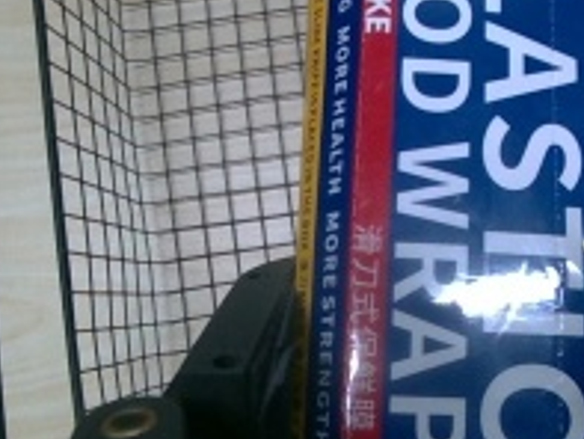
Q: Compute the norm of the vector from point x=4, y=318 to point x=327, y=375. Report lengths in millimeters. A rough figure will do. Tell me briefly.
A: Point x=327, y=375 lies at a distance from point x=4, y=318 of about 260 mm.
Q: Compute the norm of the vector from point x=176, y=48 to point x=294, y=102. Report lengths in millimeters. A rough figure will do. Tell me briefly.
A: Point x=294, y=102 lies at a distance from point x=176, y=48 of about 59 mm.
Q: Compute the norm of the vector from point x=490, y=149 to point x=363, y=289. Report lengths in millimeters. A rough figure will do. Tell me briefly.
A: Point x=363, y=289 lies at a distance from point x=490, y=149 of about 25 mm.
Q: Does point x=294, y=102 or point x=490, y=149 sit farther from the camera? Tell me briefly.
A: When point x=294, y=102 and point x=490, y=149 are compared by camera distance, the farther is point x=294, y=102.
Q: Give me the range from the camera to point x=4, y=318. Report lengths in millimeters. A rough figure will do. Tell me briefly.
A: Looking through the camera, point x=4, y=318 is about 302 mm away.
Q: Along the viewing direction, how far away is point x=176, y=48? Report lengths in millimeters. A rough figure will do. Tell me briefly.
A: Point x=176, y=48 appears at a camera distance of 304 mm.
